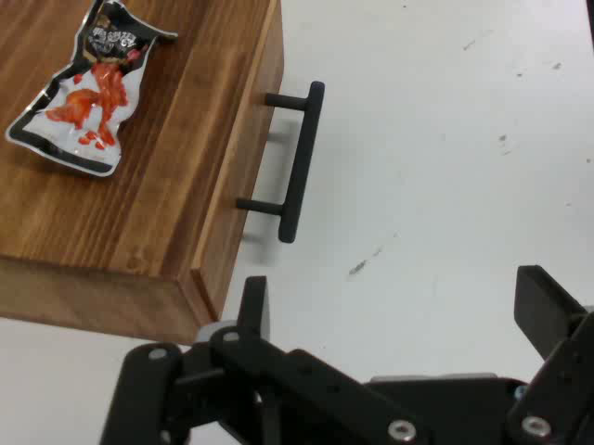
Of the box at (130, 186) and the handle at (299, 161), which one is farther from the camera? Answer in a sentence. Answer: I think the handle.
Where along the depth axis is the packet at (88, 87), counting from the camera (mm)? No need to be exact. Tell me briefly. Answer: Depth: 423 millimetres.
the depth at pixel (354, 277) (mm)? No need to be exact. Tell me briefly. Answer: 503 millimetres, roughly.
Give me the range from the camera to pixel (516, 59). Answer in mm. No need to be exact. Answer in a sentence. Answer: Pixel (516, 59) sits about 648 millimetres away.
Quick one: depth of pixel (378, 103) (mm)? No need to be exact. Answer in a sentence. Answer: The camera is 615 millimetres from pixel (378, 103).
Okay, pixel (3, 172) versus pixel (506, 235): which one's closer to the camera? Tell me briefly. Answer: Looks like pixel (3, 172).
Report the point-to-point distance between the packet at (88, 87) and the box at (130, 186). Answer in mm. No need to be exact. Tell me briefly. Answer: Just about 85 millimetres.
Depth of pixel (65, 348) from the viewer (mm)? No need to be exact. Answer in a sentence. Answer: That's 472 millimetres.
